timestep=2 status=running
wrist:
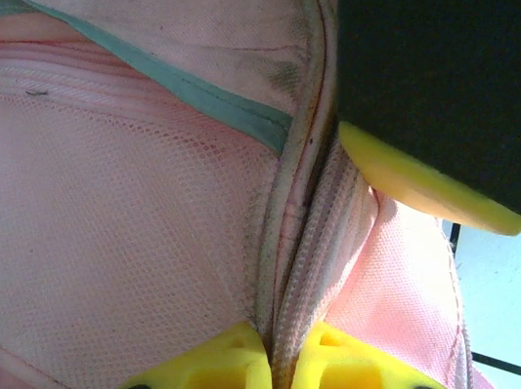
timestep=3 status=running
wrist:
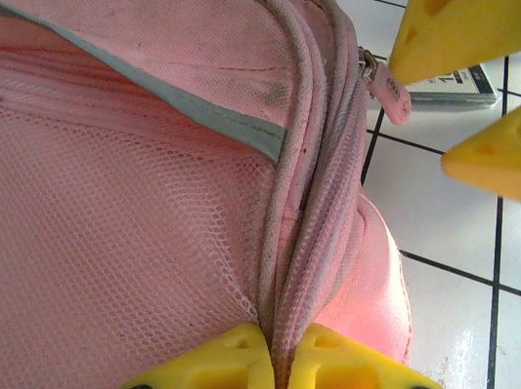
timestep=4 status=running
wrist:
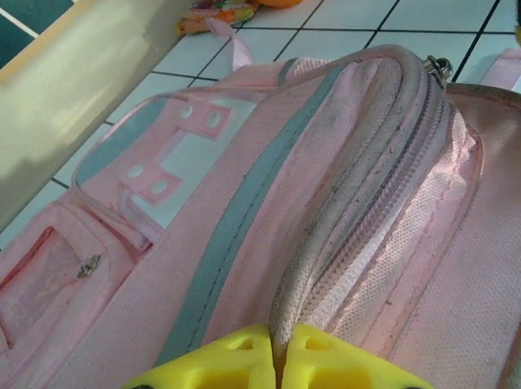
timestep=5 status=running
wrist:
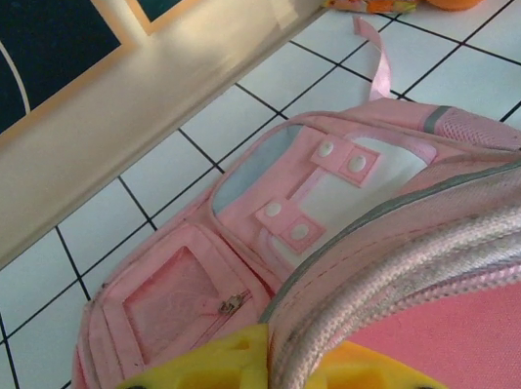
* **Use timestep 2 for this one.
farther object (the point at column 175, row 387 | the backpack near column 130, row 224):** the backpack near column 130, row 224
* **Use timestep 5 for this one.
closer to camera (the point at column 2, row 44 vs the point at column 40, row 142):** the point at column 2, row 44
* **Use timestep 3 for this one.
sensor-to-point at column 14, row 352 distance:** 4 inches
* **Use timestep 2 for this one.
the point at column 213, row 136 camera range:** 4 inches
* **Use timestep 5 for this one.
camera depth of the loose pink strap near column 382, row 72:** 18 inches
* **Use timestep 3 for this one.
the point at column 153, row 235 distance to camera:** 4 inches
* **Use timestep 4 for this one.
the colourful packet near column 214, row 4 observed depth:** 21 inches
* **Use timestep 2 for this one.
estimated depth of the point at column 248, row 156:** 4 inches
